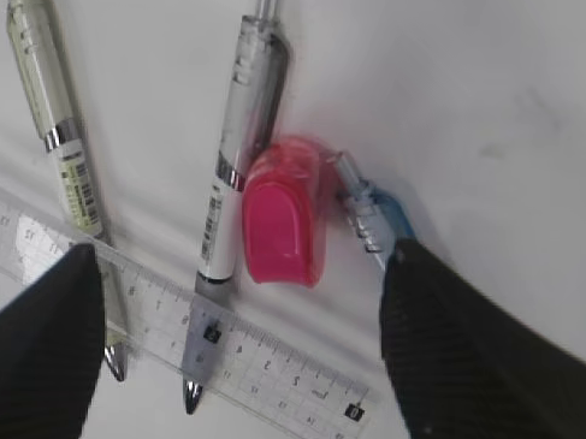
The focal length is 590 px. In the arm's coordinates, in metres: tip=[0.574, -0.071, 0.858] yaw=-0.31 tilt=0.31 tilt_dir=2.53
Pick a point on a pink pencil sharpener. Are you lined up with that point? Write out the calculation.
Pink pencil sharpener: pixel (285, 213)
Going straight down, the gripper lands at: (273, 194)
Error right in the image: about 0.003 m
Error up in the image: about -0.004 m
Image right, in the arm's axes = (cos(yaw), sin(yaw)) = (cos(-0.31), sin(-0.31)) = (0.952, -0.305)
Image up, in the arm's axes = (-sin(yaw), cos(yaw)) = (0.305, 0.952)
Move = error right * image right + error up * image up = 0.003 * (0.952, -0.305) + (-0.004) * (0.305, 0.952) = (0.002, -0.005) m
Goal = tip + move = (0.574, -0.071) + (0.002, -0.005) = (0.576, -0.076) m
Distance to move = sqrt(0.002^2 + (-0.005)^2) = 0.005 m
Lined up (within 0.02 m)? 0.005 < 0.02, so yes
